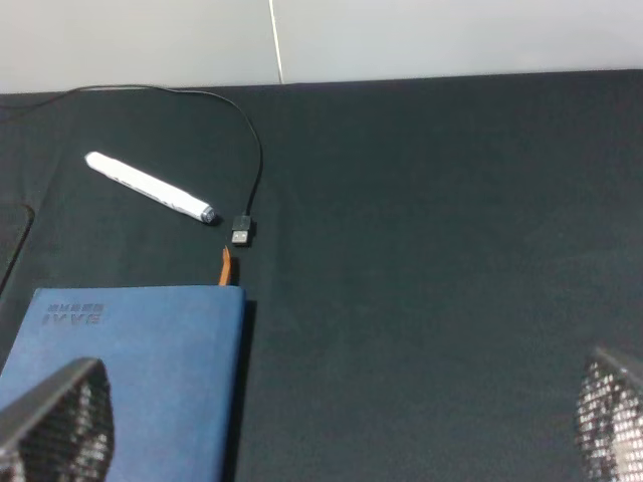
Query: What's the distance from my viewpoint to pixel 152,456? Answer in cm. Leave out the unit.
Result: 36.8
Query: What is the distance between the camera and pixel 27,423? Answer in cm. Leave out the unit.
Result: 9.2
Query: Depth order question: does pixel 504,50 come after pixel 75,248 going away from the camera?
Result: Yes
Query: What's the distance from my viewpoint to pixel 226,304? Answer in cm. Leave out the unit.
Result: 44.0
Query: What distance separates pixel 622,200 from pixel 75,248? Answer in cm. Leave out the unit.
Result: 45.5
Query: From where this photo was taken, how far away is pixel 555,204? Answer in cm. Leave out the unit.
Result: 51.2
